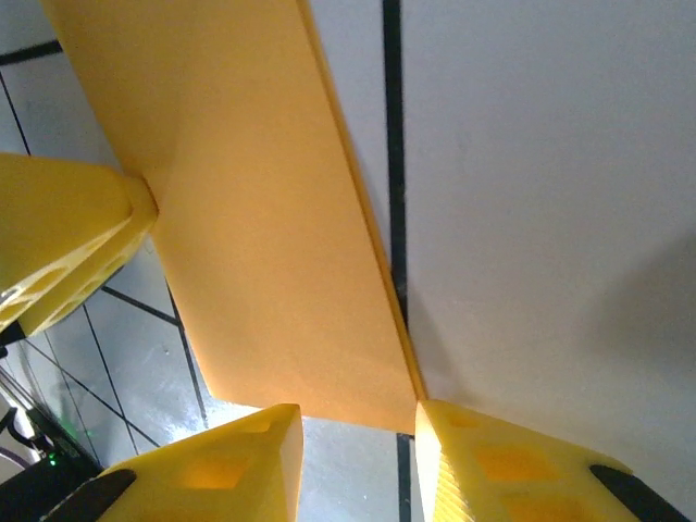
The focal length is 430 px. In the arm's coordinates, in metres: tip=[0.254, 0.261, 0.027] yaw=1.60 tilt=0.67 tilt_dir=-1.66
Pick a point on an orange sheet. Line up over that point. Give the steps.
Orange sheet: pixel (211, 95)
Where the gripper would land: (395, 387)
Gap right in the picture ≈ -0.053 m
Gap up in the picture ≈ 0.067 m
Picture right, in the arm's axes = (cos(yaw), sin(yaw)) = (cos(1.60), sin(1.60)) = (-0.029, 1.000)
Picture up, in the arm's axes = (-sin(yaw), cos(yaw)) = (-1.000, -0.029)
Move = gap right × picture right + gap up × picture up = -0.053 × (-0.029, 1.000) + 0.067 × (-1.000, -0.029) = (-0.065, -0.055) m
Goal = tip + move = (0.254, 0.261) + (-0.065, -0.055) = (0.189, 0.206) m
Distance to move = √((-0.065)² + (-0.055)²) = 0.085 m
Lined up before moving (within 0.02 m)? 0.085 ≥ 0.02, so no
